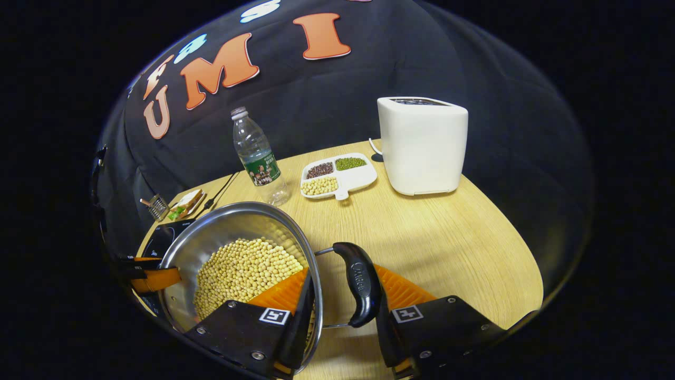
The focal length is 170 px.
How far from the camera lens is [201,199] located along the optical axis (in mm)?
428

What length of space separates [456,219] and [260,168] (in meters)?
0.31

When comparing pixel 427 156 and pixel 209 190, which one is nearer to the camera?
pixel 427 156

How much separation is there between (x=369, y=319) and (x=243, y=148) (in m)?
0.29

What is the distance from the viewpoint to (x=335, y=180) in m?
0.32

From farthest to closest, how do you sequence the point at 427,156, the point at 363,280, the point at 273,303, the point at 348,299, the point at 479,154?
the point at 479,154, the point at 427,156, the point at 348,299, the point at 363,280, the point at 273,303

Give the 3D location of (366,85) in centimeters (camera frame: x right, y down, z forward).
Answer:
(9.4, -40.1, 43.7)

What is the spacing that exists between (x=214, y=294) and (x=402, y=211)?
0.31 meters

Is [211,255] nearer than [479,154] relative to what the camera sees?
Yes

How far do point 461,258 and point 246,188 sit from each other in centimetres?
49.7

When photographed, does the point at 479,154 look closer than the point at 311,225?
No

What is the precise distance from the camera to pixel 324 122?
52.1cm

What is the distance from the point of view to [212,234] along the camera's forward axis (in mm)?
209

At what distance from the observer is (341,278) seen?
0.17m

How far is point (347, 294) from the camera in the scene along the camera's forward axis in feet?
0.49

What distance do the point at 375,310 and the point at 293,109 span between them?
592mm

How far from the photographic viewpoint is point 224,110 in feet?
1.43

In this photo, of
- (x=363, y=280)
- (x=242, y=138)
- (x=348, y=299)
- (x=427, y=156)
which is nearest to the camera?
(x=363, y=280)

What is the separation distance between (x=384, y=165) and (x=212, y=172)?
27.07 inches

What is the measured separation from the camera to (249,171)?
25.9 cm

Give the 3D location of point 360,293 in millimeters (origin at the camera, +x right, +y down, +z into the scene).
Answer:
(16, 76, 96)

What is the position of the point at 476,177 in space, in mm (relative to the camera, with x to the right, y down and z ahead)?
(565, -79, 510)

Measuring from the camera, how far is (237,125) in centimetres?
21.8
